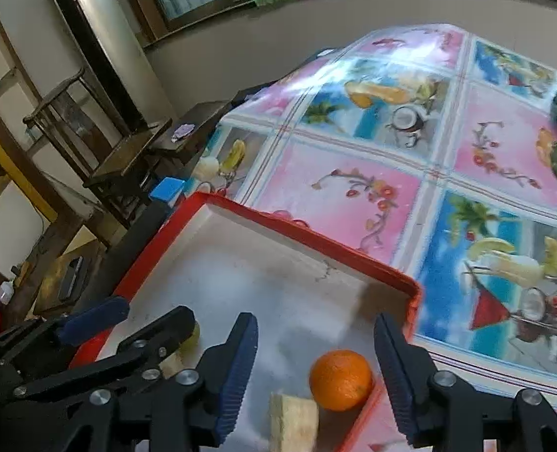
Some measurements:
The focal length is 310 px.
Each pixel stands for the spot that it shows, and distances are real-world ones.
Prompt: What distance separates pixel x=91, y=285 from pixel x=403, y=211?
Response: 32.4cm.

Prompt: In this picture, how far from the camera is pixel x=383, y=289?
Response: 17.3cm.

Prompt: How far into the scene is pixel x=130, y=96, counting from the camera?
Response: 136.2cm.

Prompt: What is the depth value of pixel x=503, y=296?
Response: 14.7cm.

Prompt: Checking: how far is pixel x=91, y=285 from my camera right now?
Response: 29.4cm.

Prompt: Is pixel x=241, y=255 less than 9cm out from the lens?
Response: Nope.

